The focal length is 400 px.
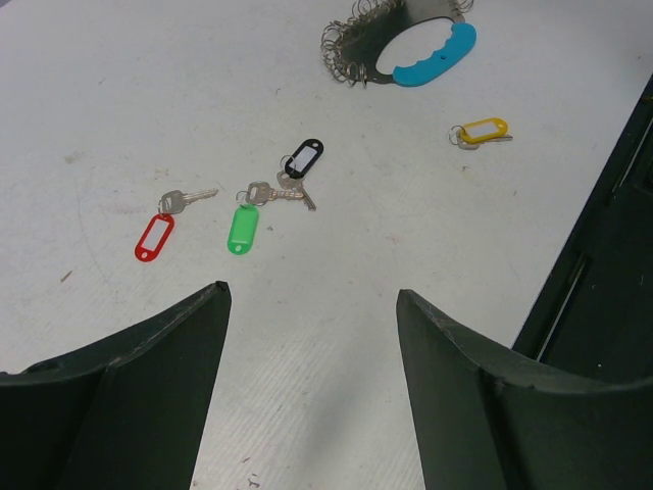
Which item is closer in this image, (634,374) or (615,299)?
(634,374)

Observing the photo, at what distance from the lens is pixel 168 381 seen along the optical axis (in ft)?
0.316

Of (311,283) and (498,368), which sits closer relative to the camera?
(498,368)

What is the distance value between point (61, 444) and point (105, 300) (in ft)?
1.043

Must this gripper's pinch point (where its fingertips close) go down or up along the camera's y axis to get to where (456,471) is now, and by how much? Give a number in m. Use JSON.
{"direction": "down", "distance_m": 0.028}

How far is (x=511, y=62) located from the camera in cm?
42.3

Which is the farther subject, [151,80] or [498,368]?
[151,80]

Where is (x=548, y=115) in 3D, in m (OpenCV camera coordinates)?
(0.222, -0.133, 0.394)

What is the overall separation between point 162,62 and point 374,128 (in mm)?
254

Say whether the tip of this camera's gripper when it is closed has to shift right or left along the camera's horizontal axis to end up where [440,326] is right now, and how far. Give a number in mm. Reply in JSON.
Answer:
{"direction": "right", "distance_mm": 35}

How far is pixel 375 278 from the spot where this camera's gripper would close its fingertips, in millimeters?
195

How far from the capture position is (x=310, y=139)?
39.4cm

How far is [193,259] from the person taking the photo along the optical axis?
35.2 centimetres

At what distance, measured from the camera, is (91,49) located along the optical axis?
0.461 meters

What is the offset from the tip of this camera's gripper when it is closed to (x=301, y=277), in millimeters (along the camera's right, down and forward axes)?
(-14, 6, 192)

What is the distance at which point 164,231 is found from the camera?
0.364m

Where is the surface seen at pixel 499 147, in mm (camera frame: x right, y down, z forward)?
(168, -98, 383)

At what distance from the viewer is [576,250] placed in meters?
0.342

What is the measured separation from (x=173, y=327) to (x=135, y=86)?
1.394ft

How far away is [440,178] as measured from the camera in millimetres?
373

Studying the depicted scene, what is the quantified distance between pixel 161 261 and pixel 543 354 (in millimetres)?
325

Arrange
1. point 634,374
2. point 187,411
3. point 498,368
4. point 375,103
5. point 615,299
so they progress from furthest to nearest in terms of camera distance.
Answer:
point 375,103 > point 615,299 > point 634,374 > point 187,411 > point 498,368

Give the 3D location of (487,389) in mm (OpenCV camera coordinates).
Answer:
(27, 23, 67)

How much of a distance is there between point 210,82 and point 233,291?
0.241m

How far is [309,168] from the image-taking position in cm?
38.2

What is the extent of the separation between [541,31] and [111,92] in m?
0.478

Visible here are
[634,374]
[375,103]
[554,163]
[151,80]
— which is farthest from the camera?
[151,80]
